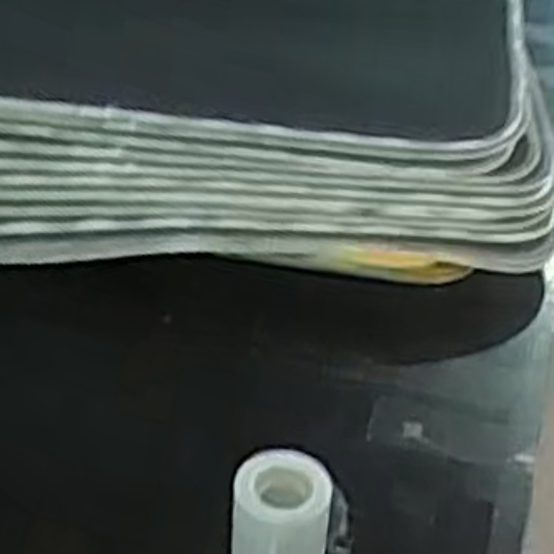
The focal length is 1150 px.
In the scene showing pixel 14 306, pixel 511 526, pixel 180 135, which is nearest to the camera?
pixel 511 526

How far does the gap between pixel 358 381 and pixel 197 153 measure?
0.733ft

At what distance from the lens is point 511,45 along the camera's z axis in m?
1.057

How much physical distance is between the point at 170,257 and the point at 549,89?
503 mm

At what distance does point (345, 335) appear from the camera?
2.724ft

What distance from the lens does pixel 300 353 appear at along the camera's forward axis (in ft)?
2.637

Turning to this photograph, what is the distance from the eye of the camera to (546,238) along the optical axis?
881mm

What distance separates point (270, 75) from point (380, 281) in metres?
0.260

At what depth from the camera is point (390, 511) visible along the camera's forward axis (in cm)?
70.1

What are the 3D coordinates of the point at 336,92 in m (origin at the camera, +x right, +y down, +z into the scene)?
(0.054, -0.166, 1.040)

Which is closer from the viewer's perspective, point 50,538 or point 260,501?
point 260,501

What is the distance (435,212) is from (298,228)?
0.103 meters

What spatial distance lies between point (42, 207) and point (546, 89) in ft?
1.812

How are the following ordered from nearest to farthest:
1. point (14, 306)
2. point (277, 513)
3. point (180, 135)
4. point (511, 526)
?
1. point (277, 513)
2. point (511, 526)
3. point (14, 306)
4. point (180, 135)

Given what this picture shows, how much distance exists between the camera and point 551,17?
4.409ft

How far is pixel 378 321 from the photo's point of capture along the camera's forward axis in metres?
0.852

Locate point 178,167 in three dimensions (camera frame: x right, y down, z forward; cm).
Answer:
(-7.5, -8.4, 87.4)

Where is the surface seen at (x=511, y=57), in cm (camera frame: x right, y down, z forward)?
(21.3, -19.9, 105.7)

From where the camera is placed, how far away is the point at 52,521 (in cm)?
73.8

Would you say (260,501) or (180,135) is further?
(180,135)

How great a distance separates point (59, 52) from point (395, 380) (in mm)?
541

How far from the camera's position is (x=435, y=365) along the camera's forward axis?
31.81 inches

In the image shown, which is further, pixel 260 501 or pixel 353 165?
pixel 353 165
